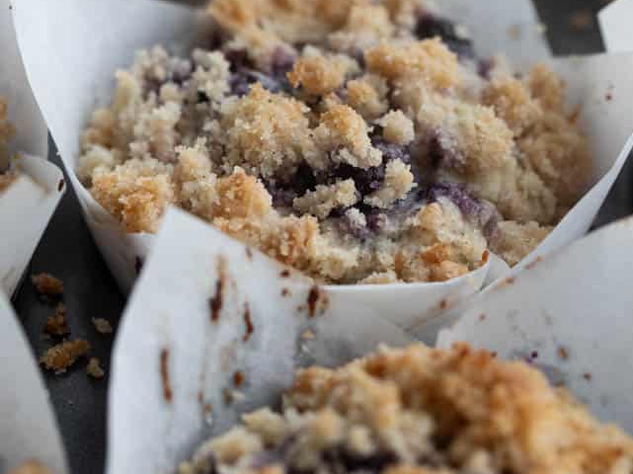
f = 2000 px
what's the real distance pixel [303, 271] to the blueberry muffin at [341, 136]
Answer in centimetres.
2.0 cm.
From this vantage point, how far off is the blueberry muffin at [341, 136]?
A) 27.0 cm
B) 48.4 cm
A) 27.0 cm
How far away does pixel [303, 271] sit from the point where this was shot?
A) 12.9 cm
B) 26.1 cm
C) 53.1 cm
B) 26.1 cm
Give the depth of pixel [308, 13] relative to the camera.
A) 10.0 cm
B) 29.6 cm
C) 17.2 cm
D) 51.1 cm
B) 29.6 cm
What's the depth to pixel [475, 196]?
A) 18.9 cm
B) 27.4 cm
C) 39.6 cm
B) 27.4 cm
